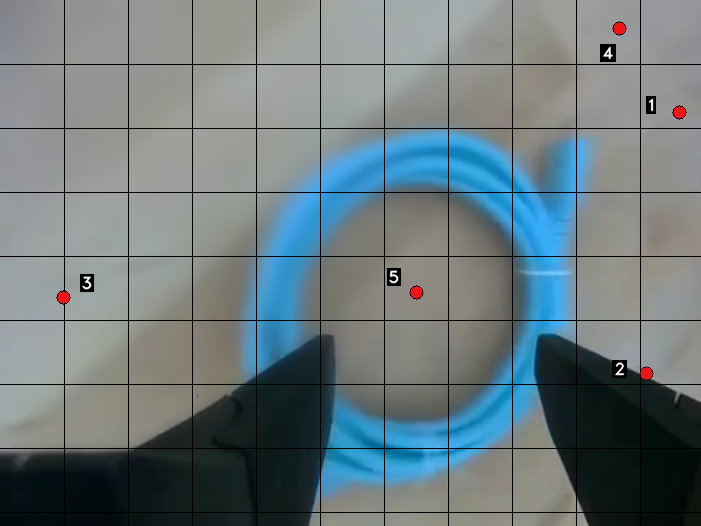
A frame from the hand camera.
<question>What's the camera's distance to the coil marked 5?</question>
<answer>19.2cm.</answer>
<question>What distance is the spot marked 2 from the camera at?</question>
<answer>22.3cm.</answer>
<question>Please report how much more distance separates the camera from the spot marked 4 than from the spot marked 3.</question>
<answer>4.8cm.</answer>
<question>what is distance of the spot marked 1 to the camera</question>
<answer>22.1cm.</answer>
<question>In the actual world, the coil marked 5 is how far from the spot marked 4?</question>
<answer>15.8cm.</answer>
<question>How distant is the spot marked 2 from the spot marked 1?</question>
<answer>13.1cm.</answer>
